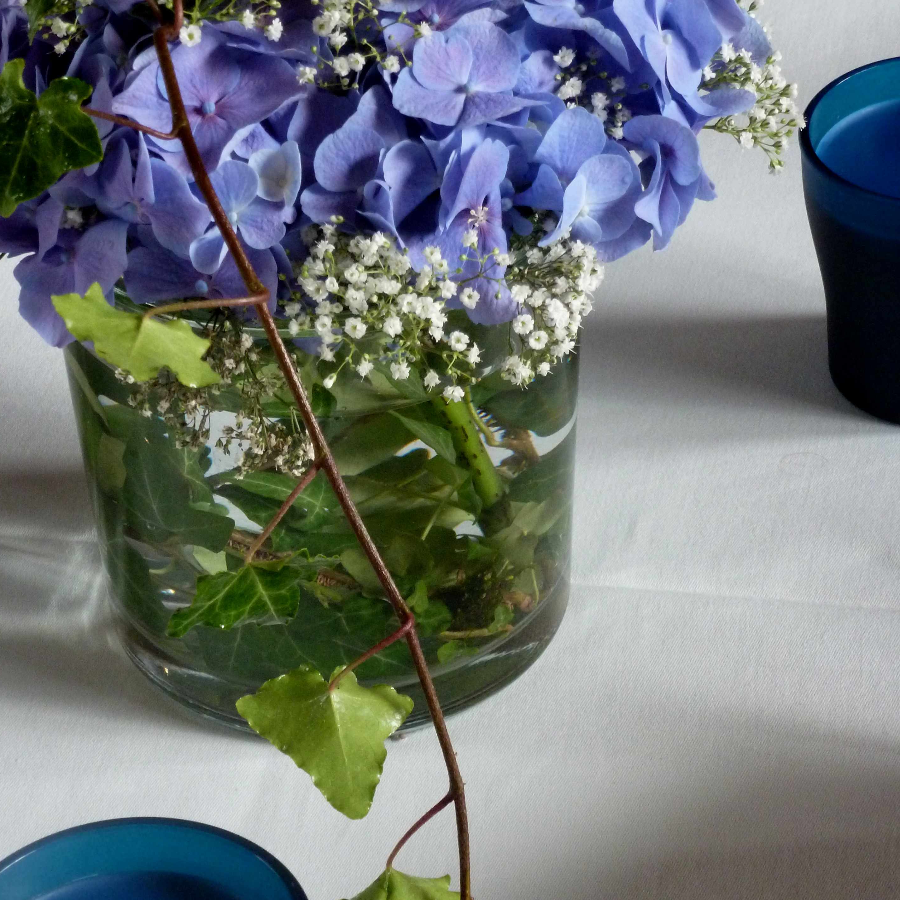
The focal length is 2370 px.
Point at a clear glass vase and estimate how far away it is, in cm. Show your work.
Pixel: (334, 608)
Opposite edges: (102, 544), (569, 528)
Apparent size = √((569 - 102)² + (544 - 528)²) = 467 px
Actual size ≈ 14.6 cm
Distance = focal length · actual size / apparent size = 2370 · 14.6 / 467 = 74.1 cm
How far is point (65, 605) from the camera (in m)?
0.839
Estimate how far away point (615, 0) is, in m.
0.615
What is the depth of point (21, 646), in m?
0.823
